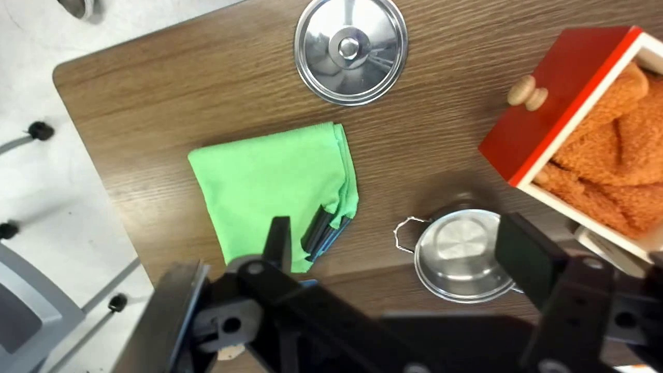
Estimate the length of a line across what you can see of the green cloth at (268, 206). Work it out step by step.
Actual span ≈ 15.7 cm
Edges: (211, 218), (356, 189)
Span in pixels = √((356 - 211)² + (218 - 189)²) = 148 px
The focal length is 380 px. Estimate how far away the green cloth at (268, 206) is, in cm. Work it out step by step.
Depth = focal length × actual span / span in pixels = 380 × 15.7 / 148 = 40.3 cm
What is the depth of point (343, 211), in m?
0.37
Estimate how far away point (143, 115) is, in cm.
37.9
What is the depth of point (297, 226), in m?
0.39
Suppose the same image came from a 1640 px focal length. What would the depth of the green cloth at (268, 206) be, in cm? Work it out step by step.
Depth = focal length × actual span / span in pixels = 1640 × 15.7 / 148 = 174.0 cm
